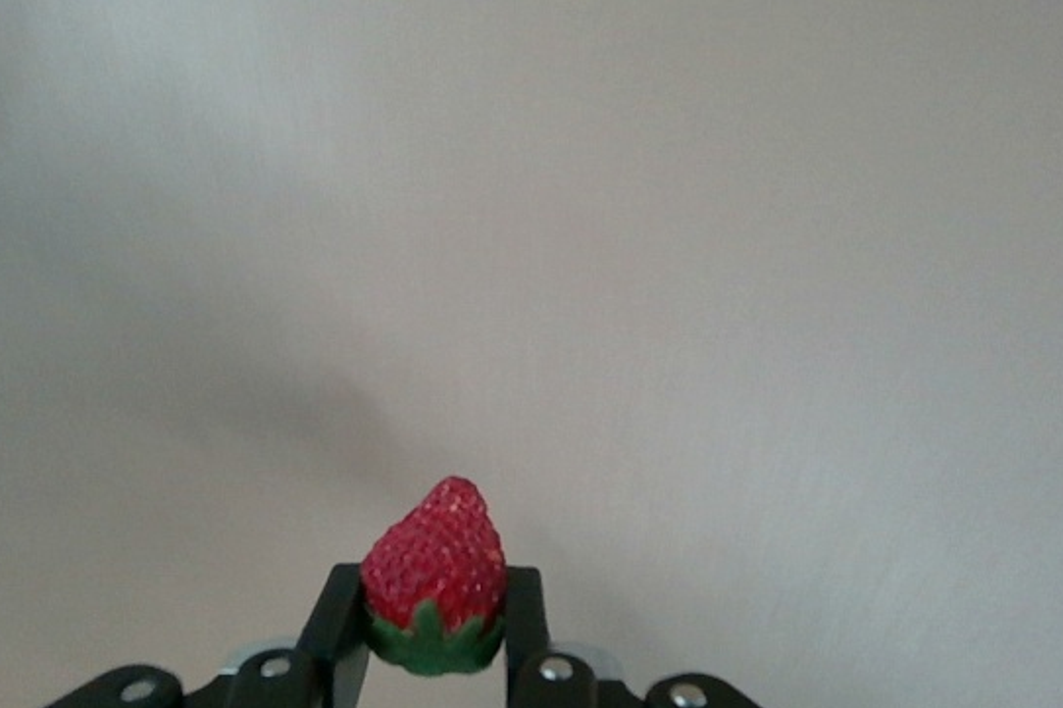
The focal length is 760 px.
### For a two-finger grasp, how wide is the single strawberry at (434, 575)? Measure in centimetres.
2.8 centimetres

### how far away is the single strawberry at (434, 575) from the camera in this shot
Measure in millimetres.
140 millimetres

